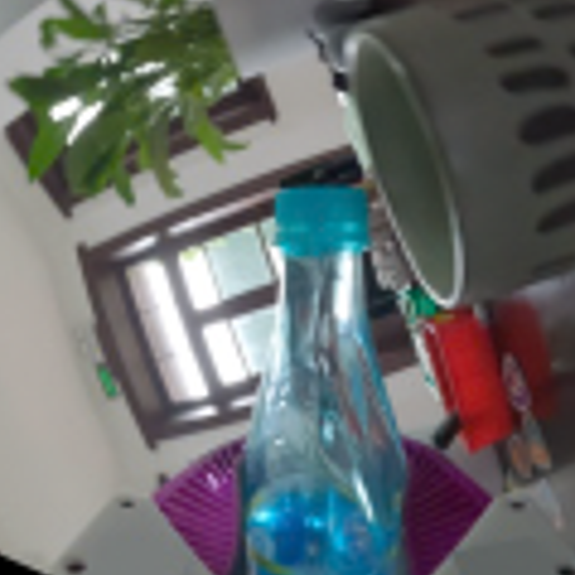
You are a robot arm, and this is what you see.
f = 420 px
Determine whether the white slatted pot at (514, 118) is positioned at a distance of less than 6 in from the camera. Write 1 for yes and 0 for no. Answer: 1
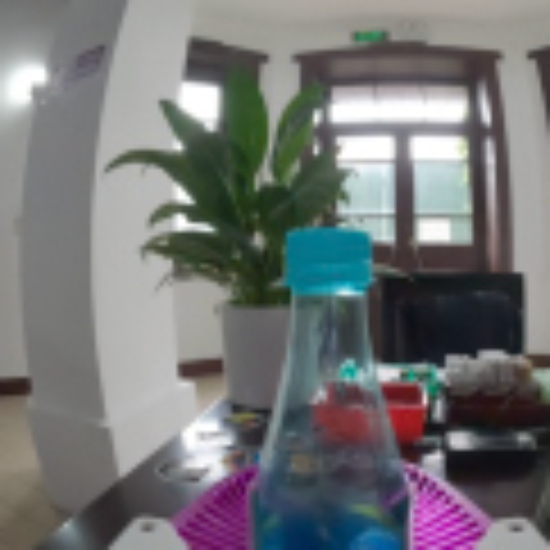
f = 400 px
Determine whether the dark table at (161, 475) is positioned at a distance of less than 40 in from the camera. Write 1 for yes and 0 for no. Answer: 1
